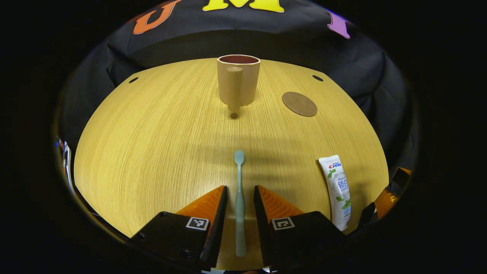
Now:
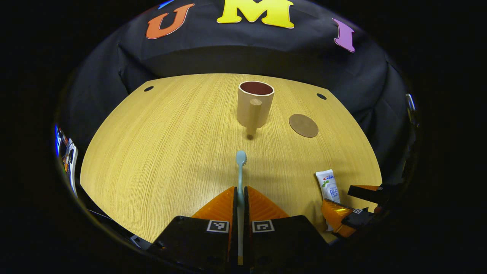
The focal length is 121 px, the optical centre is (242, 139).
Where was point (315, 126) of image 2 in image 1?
[313, 105]
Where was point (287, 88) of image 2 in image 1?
[279, 68]
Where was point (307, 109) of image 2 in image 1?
[303, 88]
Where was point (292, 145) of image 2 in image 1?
[286, 124]
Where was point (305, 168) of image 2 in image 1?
[304, 152]
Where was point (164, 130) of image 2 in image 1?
[140, 117]
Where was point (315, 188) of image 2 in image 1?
[319, 179]
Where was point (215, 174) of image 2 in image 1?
[188, 162]
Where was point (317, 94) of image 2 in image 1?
[313, 76]
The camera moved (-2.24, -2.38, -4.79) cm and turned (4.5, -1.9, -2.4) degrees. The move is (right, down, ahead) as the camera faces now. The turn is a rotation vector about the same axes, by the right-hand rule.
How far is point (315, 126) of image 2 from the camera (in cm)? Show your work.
Same point in image 1: (313, 105)
Lens distortion: too large to triangulate
Estimated depth ≈ 29.0 cm
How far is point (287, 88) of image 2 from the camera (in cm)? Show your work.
Same point in image 1: (279, 68)
Lens distortion: too large to triangulate
Estimated depth ≈ 43.1 cm
